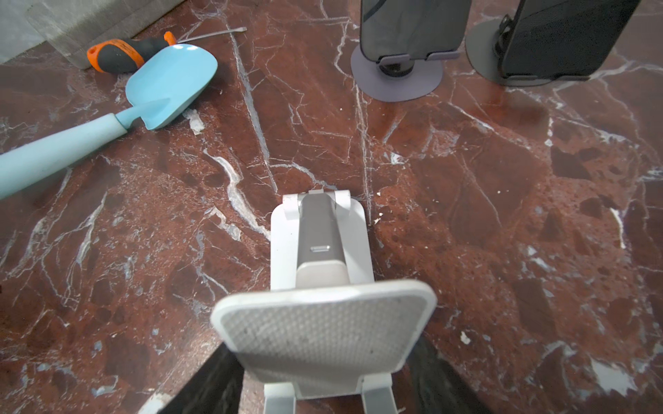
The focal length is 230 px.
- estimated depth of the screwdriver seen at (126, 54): 22.6 cm.
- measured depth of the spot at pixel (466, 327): 14.3 cm.
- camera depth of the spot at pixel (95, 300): 16.4 cm.
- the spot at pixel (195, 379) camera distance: 6.9 cm.
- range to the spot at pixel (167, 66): 22.2 cm.
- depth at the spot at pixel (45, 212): 19.2 cm.
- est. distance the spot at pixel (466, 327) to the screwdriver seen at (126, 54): 35.8 cm.
